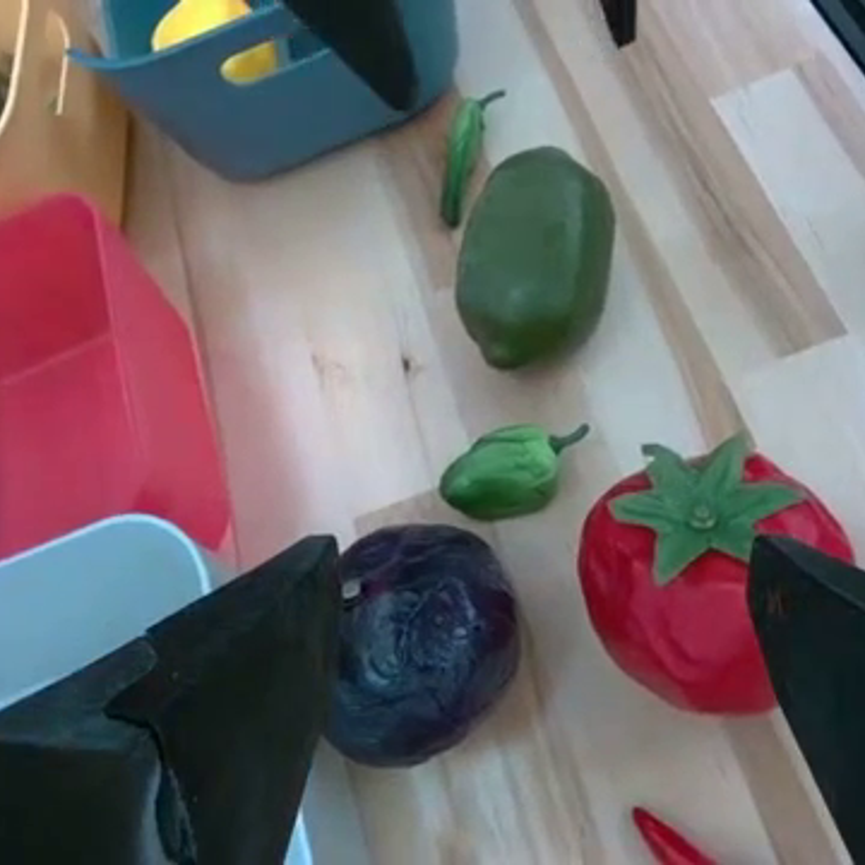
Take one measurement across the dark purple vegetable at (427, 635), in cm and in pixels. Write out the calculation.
True size ≈ 6.3 cm
Edge pixels: (416, 766), (437, 524)
Size in the image = √((437 − 416)² + (766 − 524)²) = 243 px
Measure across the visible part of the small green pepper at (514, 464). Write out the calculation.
True size ≈ 2.9 cm
Edge pixels: (514, 426), (514, 517)
Size in the image = 517 − 426 = 91 px
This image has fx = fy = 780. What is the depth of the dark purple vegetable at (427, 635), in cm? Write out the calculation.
Distance from the camera = focal length × true size ÷ size in the image = 780 × 6.3 ÷ 243 = 20.2 cm
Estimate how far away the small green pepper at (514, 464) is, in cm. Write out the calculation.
Distance from the camera = focal length × true size ÷ size in the image = 780 × 2.9 ÷ 91 = 24.9 cm
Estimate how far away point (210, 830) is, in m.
0.067
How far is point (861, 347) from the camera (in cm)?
25.2
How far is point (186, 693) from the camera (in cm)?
6.4
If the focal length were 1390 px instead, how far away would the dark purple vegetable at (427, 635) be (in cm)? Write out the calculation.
Distance from the camera = focal length × true size ÷ size in the image = 1390 × 6.3 ÷ 243 = 36.0 cm
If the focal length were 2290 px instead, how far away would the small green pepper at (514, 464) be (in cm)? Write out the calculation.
Distance from the camera = focal length × true size ÷ size in the image = 2290 × 2.9 ÷ 91 = 73.0 cm
